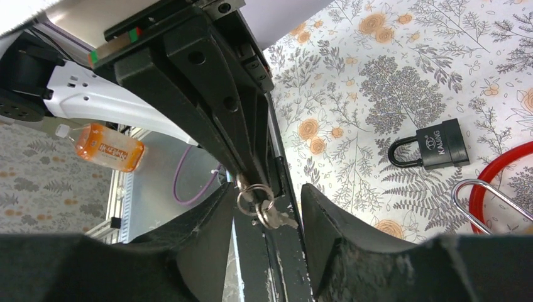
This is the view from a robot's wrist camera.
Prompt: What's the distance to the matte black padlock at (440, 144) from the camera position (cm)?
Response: 32.7 centimetres

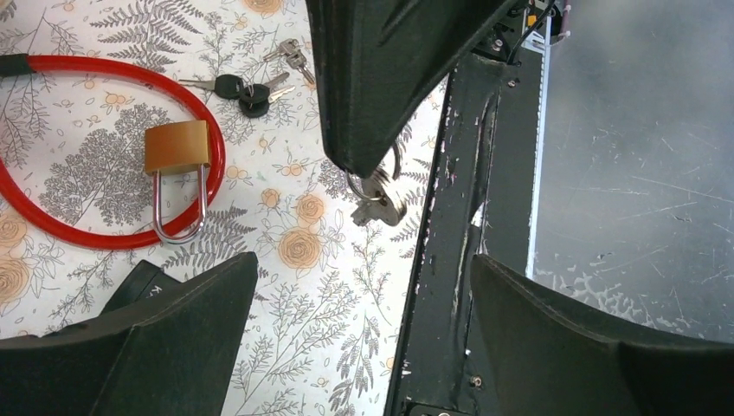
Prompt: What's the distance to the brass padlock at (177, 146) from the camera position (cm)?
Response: 33.3 centimetres

